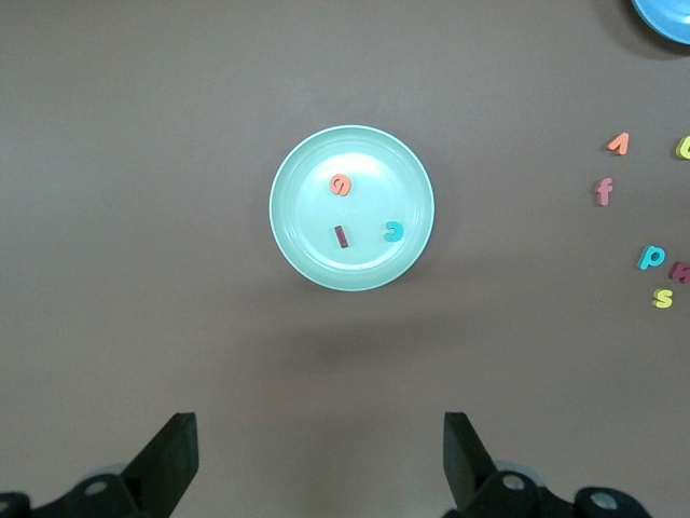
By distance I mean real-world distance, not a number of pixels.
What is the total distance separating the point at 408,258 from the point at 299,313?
160mm

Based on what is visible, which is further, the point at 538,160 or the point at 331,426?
the point at 331,426

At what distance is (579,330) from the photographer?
0.547m

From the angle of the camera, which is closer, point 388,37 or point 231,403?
point 388,37

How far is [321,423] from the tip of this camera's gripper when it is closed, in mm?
445

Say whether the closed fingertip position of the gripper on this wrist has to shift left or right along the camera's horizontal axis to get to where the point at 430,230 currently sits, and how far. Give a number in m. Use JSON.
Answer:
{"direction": "right", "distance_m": 0.108}

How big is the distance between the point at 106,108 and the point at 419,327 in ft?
1.577

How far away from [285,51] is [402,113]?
158mm

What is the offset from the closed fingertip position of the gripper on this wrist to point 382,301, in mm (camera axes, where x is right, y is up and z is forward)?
(54, 13, 382)

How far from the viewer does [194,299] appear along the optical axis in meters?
0.551

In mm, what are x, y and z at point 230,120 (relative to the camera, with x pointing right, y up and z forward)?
(-144, 175, 509)

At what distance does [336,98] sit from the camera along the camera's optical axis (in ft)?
1.647

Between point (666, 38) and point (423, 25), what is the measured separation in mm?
282

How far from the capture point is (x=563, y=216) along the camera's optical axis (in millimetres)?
521

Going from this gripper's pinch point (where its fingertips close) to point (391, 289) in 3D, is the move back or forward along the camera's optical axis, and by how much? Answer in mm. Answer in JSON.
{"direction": "forward", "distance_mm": 378}

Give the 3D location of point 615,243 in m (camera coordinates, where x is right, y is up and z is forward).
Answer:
(0.338, 0.026, 0.525)

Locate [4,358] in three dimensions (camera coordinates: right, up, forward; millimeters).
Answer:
(-475, -131, 573)

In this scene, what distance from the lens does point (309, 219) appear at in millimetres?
522

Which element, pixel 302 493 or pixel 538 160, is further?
pixel 302 493

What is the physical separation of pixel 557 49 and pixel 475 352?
384 millimetres

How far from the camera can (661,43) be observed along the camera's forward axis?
19.00 inches

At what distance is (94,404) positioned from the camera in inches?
22.95

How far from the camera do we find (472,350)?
555mm

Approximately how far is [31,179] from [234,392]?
37.9cm

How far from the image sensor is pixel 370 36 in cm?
48.8
